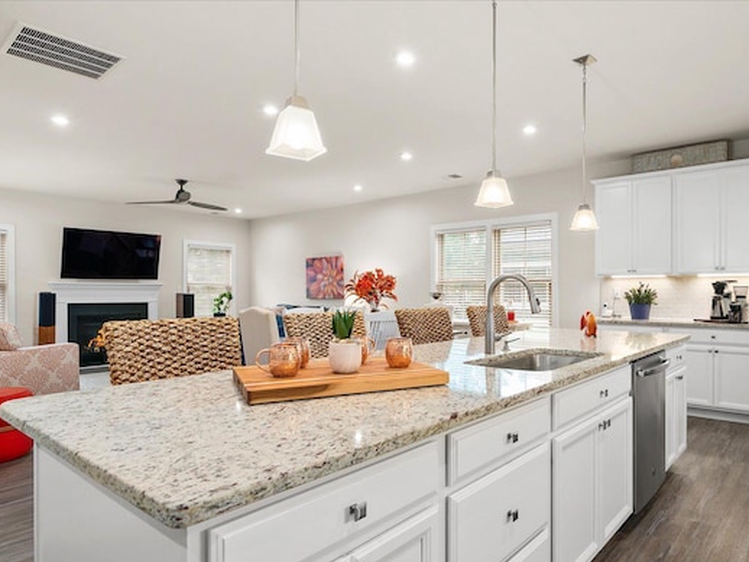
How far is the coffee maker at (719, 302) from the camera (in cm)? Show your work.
Edge pixels: (719, 280), (719, 319)
Actual size ≈ 37.1 cm
Apparent size = 319 - 280 = 39 px
Focal length ≈ 490 px
Distance = focal length * actual size / apparent size = 490 * 37.1 / 39 = 466.1 cm
